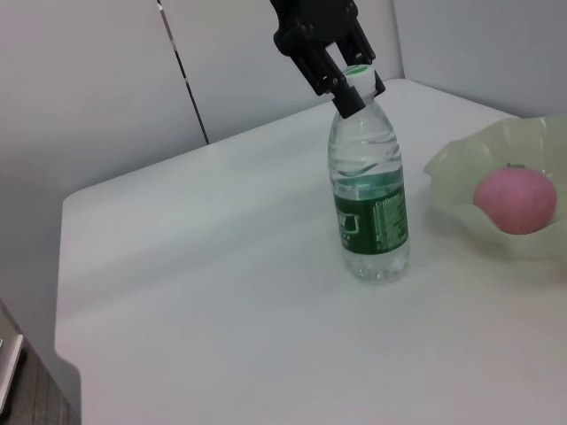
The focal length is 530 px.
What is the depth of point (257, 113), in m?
0.91
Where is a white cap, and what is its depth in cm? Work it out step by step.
Pixel: (361, 79)
Edge pixels: (347, 82), (375, 78)
Size in the image = sqrt((375 - 347)**2 + (82 - 78)**2) = 28 px
Physical size ~ 2.2 cm
Distance = focal length * physical size / size in the image = 530 * 2.2 / 28 = 41.6 cm
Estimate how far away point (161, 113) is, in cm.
85.3
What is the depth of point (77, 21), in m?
0.76
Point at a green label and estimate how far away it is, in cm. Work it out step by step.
Pixel: (373, 225)
Edge pixels: (339, 227), (406, 217)
Size in the image = sqrt((406 - 339)**2 + (227 - 217)**2) = 68 px
Physical size ~ 5.6 cm
Distance = focal length * physical size / size in the image = 530 * 5.6 / 68 = 43.6 cm
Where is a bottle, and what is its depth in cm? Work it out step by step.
Pixel: (365, 155)
Edge pixels: (354, 66), (378, 280)
Size in the image = sqrt((378 - 354)**2 + (280 - 66)**2) = 215 px
Physical size ~ 18.3 cm
Distance = focal length * physical size / size in the image = 530 * 18.3 / 215 = 45.1 cm
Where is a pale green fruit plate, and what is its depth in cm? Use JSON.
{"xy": [532, 143], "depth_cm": 54.7}
